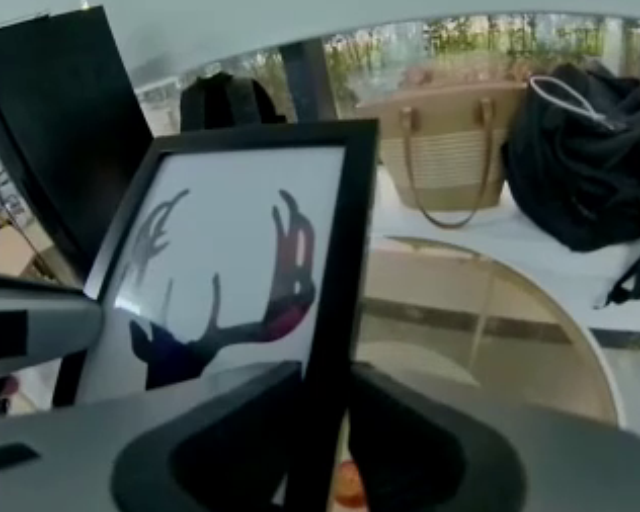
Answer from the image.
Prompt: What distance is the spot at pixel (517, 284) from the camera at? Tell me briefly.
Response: Somewhere near 42.8cm.

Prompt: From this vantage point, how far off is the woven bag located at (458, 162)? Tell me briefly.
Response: It's 56.9cm away.

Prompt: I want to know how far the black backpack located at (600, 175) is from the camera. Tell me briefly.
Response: 36.8cm.

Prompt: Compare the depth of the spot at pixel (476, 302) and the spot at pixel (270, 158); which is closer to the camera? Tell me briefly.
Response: The spot at pixel (270, 158) is closer to the camera.

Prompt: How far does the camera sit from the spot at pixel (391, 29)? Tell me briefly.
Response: Roughly 53.9cm from the viewpoint.

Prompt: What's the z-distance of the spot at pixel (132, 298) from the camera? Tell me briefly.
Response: Approximately 14.6cm.

